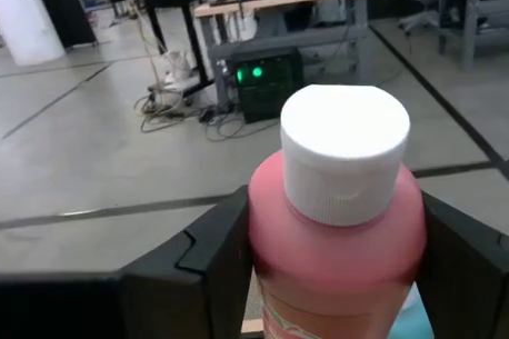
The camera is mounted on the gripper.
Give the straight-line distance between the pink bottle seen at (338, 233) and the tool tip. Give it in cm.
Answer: 2.7 centimeters
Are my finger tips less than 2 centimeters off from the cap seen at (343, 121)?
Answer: No
